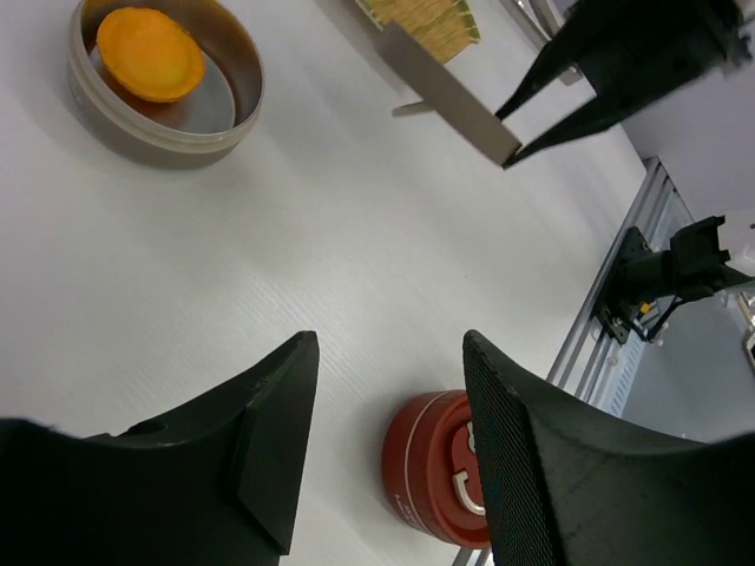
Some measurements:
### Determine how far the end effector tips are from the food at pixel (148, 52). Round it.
Measured from the fingertips, the food at pixel (148, 52) is 27 centimeters away.

